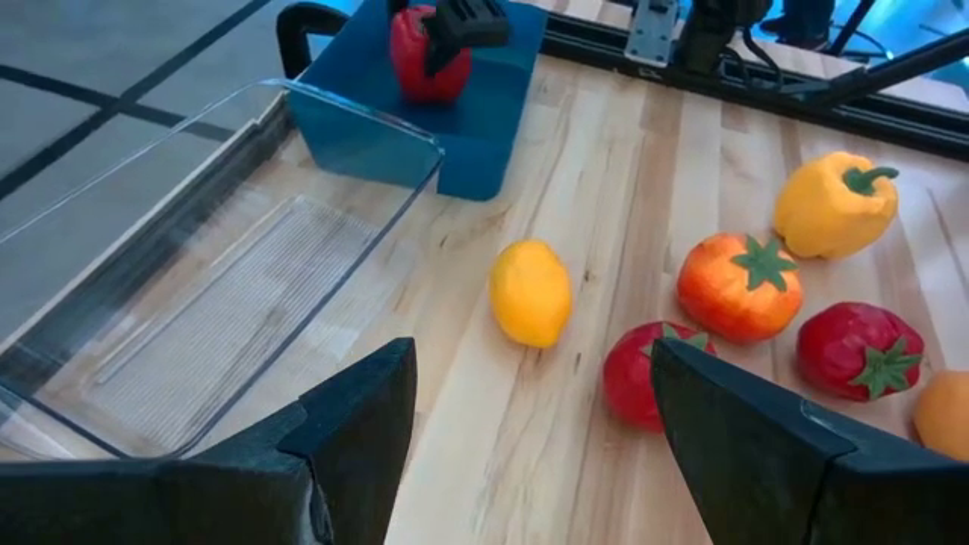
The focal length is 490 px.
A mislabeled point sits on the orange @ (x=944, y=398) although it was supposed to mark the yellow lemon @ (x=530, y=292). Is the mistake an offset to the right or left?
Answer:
right
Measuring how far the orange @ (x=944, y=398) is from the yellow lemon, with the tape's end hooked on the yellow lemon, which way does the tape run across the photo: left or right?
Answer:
right
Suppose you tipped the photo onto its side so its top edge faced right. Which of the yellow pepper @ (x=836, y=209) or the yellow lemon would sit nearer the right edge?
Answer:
the yellow pepper
